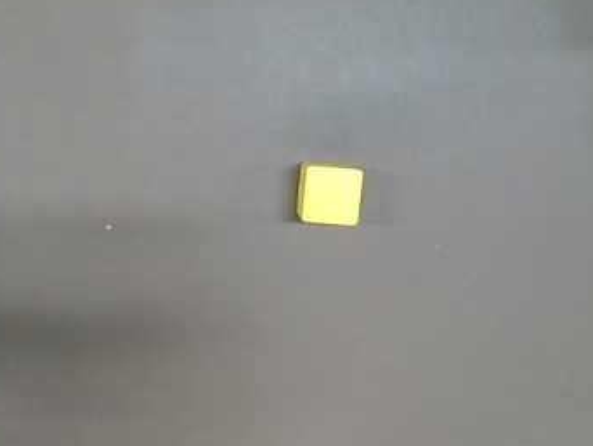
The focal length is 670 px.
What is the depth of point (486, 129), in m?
0.623
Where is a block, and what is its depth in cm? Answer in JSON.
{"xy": [332, 191], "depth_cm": 59.0}
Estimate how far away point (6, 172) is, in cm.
63.1
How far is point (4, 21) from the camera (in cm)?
60.4
